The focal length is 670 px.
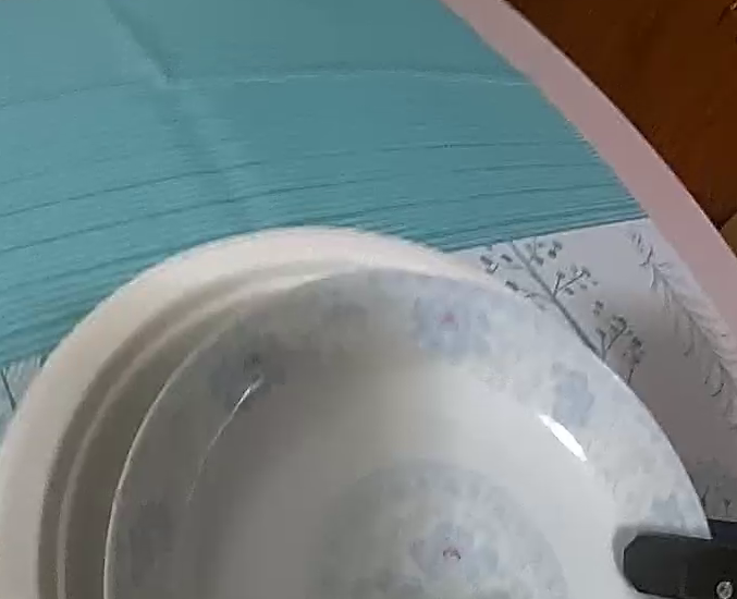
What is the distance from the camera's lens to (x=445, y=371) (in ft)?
0.674

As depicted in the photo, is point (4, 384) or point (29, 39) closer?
point (4, 384)

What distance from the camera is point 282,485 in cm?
16.8

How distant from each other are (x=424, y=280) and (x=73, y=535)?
12.1 centimetres

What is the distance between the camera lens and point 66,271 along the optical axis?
7.91 inches

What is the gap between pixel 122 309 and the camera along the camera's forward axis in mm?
178

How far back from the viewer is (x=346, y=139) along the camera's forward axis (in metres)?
0.300

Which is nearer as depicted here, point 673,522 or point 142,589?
point 142,589

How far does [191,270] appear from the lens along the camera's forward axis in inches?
7.73

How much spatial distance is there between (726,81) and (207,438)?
5.654 ft

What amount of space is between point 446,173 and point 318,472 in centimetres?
18.3

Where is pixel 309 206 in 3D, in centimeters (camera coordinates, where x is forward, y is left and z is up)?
(26.2, 2.2, 3.7)

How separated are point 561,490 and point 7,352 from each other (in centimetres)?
17.6

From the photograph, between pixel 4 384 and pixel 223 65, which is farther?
pixel 223 65

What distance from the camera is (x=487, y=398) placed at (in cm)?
20.9

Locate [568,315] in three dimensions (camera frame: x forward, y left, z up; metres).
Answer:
(0.288, -0.088, -0.003)

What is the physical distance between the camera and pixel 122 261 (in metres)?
0.212
